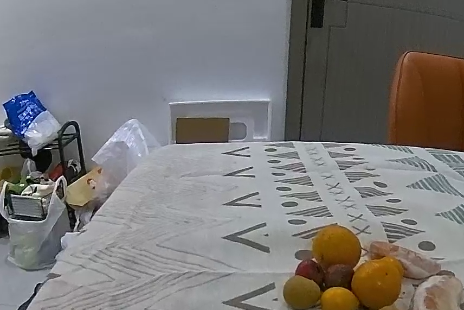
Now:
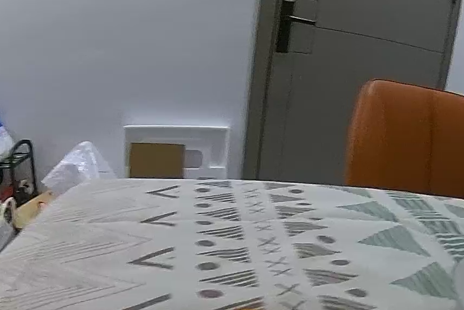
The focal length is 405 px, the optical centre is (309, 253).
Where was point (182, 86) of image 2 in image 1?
[223, 62]
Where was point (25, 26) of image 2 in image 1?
[63, 15]
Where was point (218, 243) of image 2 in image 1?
[294, 188]
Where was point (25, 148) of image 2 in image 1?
[72, 129]
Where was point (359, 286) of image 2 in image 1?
[410, 217]
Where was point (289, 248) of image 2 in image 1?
[352, 191]
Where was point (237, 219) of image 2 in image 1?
[305, 170]
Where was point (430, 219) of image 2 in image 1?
out of view
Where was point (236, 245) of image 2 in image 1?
[309, 189]
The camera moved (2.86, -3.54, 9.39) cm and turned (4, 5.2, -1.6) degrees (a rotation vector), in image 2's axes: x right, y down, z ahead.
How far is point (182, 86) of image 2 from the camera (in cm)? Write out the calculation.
Match in image 1: (223, 62)
Lens distortion: too large to triangulate
Depth ≈ 151.7 cm
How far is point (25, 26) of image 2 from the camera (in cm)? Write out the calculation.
Match in image 1: (63, 15)
Lens distortion: too large to triangulate
Depth ≈ 120.9 cm
